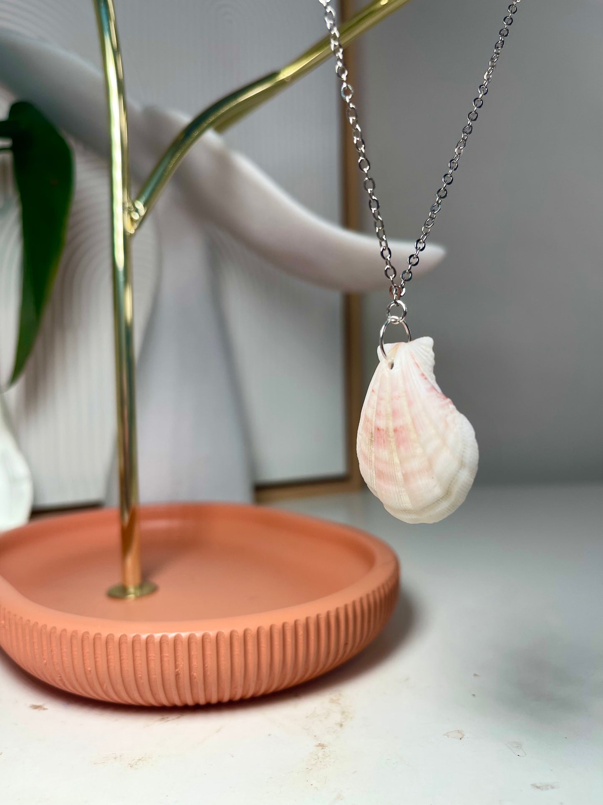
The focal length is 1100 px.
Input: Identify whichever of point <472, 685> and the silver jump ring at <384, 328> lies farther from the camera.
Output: point <472, 685>
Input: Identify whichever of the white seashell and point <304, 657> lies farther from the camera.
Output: point <304, 657>
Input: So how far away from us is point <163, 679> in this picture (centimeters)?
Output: 22.4 cm
